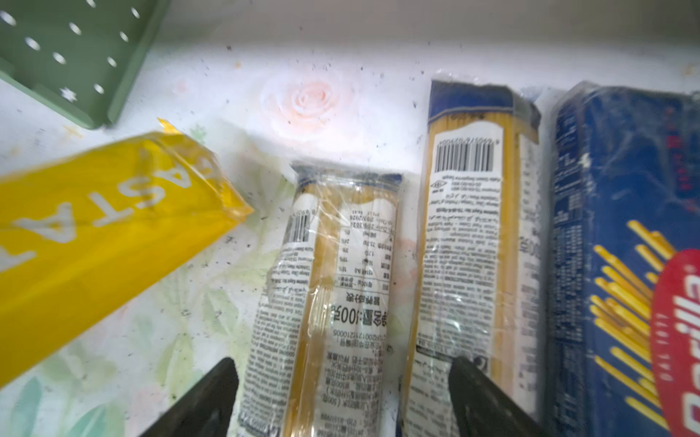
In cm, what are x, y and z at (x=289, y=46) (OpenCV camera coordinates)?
(-5.1, -16.4, 23.3)

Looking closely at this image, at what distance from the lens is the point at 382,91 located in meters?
0.205

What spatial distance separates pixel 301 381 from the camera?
5.01 inches

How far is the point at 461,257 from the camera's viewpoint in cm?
12.9

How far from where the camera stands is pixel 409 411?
12.4cm

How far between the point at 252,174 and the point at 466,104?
163mm

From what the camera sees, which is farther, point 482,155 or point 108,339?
point 108,339

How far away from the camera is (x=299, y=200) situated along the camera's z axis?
0.158 meters

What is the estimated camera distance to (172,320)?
0.592 ft

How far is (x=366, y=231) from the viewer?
0.147 meters

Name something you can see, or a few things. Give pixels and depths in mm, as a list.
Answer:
- blue-ended bag (341,265): 141 mm

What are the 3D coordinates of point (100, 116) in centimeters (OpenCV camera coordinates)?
(-22.7, -10.2, 23.0)

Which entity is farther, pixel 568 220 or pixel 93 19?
pixel 93 19

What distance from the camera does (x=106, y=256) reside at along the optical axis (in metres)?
0.091

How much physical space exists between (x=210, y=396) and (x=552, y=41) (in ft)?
0.998

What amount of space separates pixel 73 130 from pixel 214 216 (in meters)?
0.259

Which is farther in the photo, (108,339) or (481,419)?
(108,339)

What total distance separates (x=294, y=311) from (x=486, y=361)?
0.320ft
